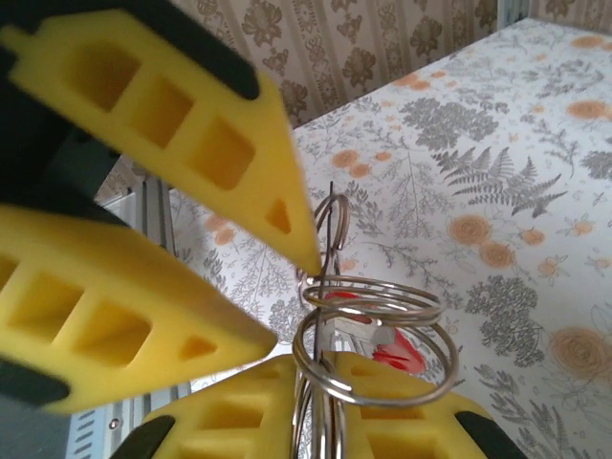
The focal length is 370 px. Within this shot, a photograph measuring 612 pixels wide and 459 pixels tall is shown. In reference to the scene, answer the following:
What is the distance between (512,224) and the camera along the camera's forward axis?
37.4 centimetres

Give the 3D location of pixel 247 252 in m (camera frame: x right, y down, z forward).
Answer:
(-0.077, 0.029, 0.466)

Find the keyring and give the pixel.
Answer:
(373, 320)

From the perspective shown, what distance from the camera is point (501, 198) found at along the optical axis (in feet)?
1.314

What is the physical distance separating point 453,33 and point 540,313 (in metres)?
0.617

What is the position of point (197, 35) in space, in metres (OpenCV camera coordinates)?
(-0.019, -0.033, 0.064)

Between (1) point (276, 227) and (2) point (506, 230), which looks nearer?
(1) point (276, 227)

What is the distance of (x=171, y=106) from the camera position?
0.217ft

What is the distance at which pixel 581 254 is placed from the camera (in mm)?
329

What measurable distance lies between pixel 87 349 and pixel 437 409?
0.063 meters

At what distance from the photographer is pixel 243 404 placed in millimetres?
70

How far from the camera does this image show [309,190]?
20.21 inches

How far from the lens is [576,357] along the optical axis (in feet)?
0.905

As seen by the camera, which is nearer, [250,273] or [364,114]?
[250,273]

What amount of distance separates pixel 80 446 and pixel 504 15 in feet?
3.072

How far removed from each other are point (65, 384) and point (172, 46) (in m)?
0.061

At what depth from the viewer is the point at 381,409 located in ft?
0.224

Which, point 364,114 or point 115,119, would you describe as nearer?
point 115,119
